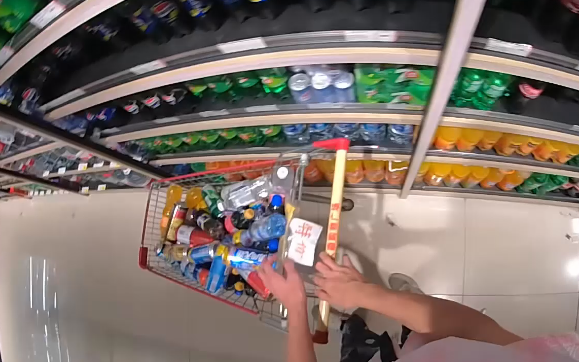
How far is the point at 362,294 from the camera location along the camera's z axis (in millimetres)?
598

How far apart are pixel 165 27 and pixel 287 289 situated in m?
0.68

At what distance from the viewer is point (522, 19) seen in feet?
1.62

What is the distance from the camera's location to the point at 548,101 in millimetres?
695

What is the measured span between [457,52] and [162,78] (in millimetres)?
707

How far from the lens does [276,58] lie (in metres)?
0.62

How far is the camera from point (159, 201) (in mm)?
1297

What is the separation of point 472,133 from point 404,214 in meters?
0.74

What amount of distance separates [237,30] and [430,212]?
4.376 feet

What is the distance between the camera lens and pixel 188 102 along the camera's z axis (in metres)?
0.97

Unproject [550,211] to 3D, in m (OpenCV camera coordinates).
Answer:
(1.449, 0.110, 1.323)

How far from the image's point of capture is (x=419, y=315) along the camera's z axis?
459 mm

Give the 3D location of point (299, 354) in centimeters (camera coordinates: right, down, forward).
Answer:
(1.3, 33.1, 54.3)

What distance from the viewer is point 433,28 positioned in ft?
1.86

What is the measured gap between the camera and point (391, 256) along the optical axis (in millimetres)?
1548

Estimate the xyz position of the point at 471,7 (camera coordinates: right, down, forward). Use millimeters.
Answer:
(226, -243, 323)
